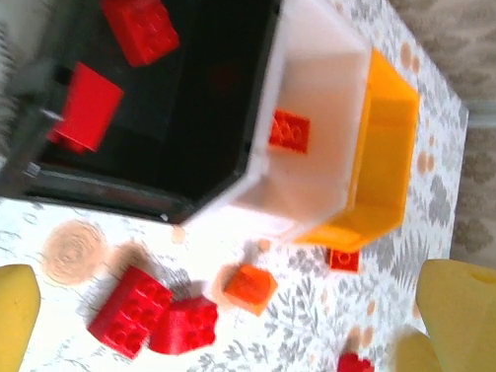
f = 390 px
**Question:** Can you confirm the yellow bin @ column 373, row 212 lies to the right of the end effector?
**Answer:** Yep

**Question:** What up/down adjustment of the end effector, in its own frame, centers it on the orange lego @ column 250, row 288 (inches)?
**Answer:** Down: 7.2 inches

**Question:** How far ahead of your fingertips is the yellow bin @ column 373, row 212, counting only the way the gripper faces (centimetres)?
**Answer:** 25.8 centimetres

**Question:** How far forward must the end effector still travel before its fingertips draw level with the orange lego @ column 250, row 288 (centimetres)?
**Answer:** 16.6 centimetres

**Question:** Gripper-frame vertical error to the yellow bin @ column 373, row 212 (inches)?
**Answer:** Down: 6.8 inches

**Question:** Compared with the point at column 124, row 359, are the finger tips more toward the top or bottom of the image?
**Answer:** Top

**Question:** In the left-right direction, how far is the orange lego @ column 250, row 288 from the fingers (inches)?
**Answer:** Right: 0.9 inches

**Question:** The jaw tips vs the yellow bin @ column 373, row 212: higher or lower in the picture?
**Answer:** Lower

